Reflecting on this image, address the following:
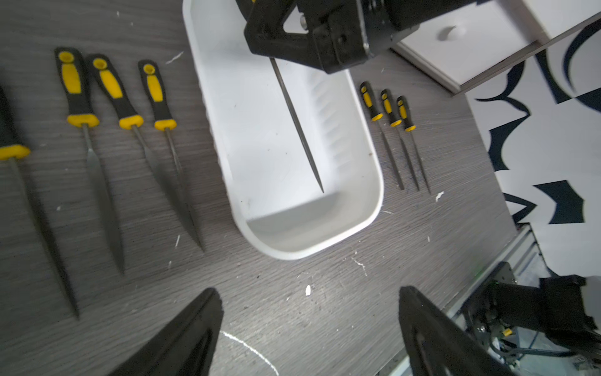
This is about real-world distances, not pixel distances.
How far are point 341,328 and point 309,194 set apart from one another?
0.148 m

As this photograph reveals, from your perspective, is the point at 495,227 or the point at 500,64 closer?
the point at 500,64

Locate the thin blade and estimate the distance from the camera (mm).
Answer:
[297, 123], 271 mm

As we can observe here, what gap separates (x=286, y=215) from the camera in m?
0.234

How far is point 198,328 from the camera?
3.08 inches

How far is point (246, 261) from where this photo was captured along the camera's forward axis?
0.680ft

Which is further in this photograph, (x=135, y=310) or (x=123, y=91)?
(x=123, y=91)

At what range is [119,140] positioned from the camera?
180 millimetres

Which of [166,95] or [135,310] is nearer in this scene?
[135,310]

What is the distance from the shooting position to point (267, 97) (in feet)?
0.845

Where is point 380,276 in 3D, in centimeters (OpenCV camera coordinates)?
(10.1, 12.1, 28.6)

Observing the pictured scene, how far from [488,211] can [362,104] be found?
0.396 m

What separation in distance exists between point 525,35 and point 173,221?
626 millimetres

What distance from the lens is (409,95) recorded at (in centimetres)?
43.1

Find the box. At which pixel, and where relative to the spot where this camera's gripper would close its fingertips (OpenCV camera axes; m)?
(374, 181), offset (0.076, -0.050, 0.138)

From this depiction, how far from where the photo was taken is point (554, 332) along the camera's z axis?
304 mm

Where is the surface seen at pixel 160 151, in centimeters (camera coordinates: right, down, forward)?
(-13.4, -2.6, 19.3)

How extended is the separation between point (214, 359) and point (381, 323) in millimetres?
198

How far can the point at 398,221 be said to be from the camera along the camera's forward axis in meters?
0.329
